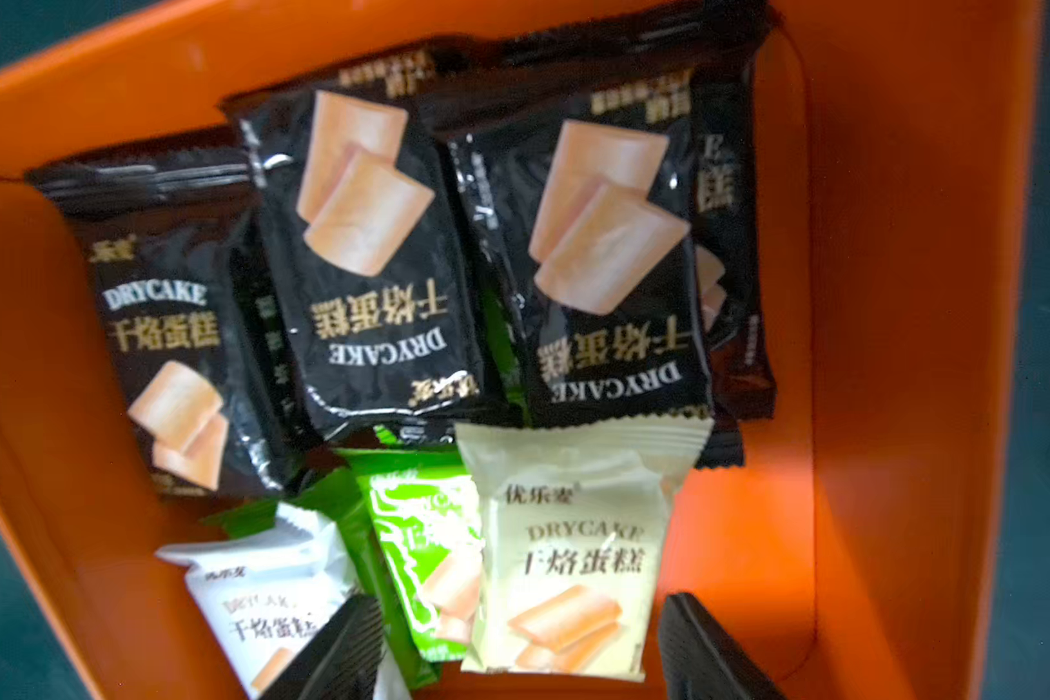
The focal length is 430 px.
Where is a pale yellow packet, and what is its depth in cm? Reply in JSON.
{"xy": [576, 490], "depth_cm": 9.3}
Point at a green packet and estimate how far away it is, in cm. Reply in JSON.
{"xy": [336, 497], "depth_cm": 12.5}
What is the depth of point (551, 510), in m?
0.09
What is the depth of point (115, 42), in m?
0.07
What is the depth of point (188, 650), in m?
0.12
